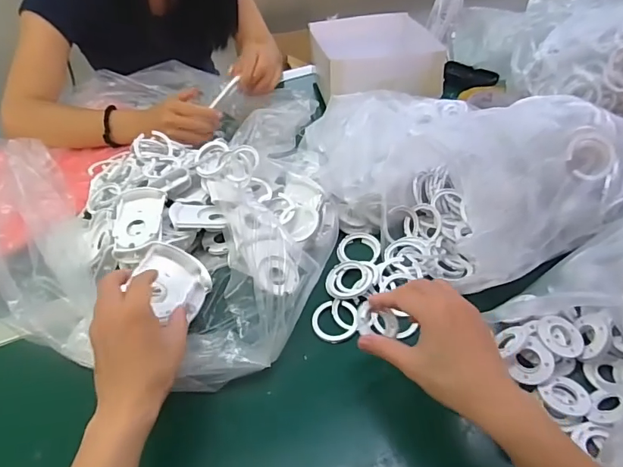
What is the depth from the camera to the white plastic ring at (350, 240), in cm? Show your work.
Edge pixels: (337, 248), (381, 248)
True span across the view: about 5.6 cm
Span in pixels = 381 - 337 = 44 px
Focal length: about 460 px
Depth = focal length * true span / span in pixels = 460 * 5.6 / 44 = 58.5 cm
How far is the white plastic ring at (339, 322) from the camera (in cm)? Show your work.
Edge pixels: (311, 321), (357, 321)
True span across the view: about 5.1 cm
Span in pixels = 357 - 311 = 46 px
Depth = focal length * true span / span in pixels = 460 * 5.1 / 46 = 51.0 cm
